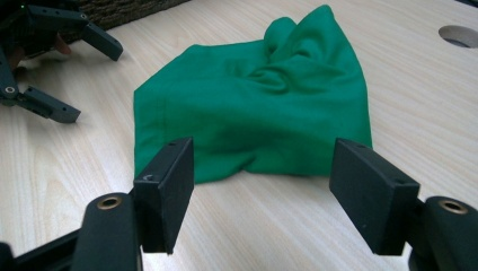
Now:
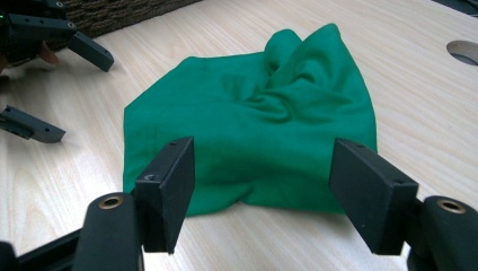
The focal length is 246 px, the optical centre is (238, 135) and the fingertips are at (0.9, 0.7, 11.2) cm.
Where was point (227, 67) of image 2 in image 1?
[229, 53]
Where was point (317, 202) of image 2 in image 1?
[315, 165]
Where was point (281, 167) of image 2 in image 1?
[280, 132]
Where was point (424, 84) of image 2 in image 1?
[416, 65]
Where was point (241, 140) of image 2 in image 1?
[243, 108]
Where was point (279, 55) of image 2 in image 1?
[277, 39]
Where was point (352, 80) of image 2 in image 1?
[344, 54]
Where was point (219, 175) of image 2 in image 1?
[223, 143]
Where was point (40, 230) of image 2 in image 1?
[60, 197]
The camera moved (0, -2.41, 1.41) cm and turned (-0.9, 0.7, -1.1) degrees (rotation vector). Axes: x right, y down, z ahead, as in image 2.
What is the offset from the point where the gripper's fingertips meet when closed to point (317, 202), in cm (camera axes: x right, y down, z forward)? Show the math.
Same point in image 1: (315, 165)
Lens distortion: small
Without the rotation = (315, 165) rotated by (0.9, -0.7, 1.1) degrees = (311, 162)
Disparity in y = 162 - 202 = -40 px
Pixels from centre = 162 - 135 = 27 px
Depth = (focal length · move down - pixels from centre · move ahead) / disparity = (246 · (-2.41) - 27 · 1.41) / (-40) = (-592.86 - 38.07) / (-40) = -630.93 / (-40) = 15.8 cm
Right of the camera = (x - centre x) · depth / focal length = (317 - 238) · 15.8 / 246 = 5.1 cm
Down from the camera = (y - centre y) · depth / focal length = (202 - 135) · 15.8 / 246 = 4.3 cm
Offset = (right, down, depth) - fingertips = (5.1, 4.3, 15.8) - (0.9, 0.7, 11.2) = (4.2, 3.6, 4.6) cm
Between the fingers? no
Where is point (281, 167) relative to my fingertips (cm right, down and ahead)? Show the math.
Same point in image 1: (280, 132)
Lens distortion: small
Without the rotation = (280, 132) rotated by (0.9, -0.7, 1.1) degrees = (277, 129)
Disparity in y = 129 - 167 = -38 px
Pixels from centre = 129 - 135 = -6 px
Depth = (focal length · move down - pixels from centre · move ahead) / disparity = (246 · (-2.41) - (-6) · 1.41) / (-38) = (-592.86 - (-8.46)) / (-38) = -584.4 / (-38) = 15.4 cm
Right of the camera = (x - centre x) · depth / focal length = (281 - 238) · 15.4 / 246 = 2.7 cm
Down from the camera = (y - centre y) · depth / focal length = (167 - 135) · 15.4 / 246 = 2.0 cm
Offset = (right, down, depth) - fingertips = (2.7, 2.0, 15.4) - (0.9, 0.7, 11.2) = (1.8, 1.3, 4.2) cm
Between the fingers? no
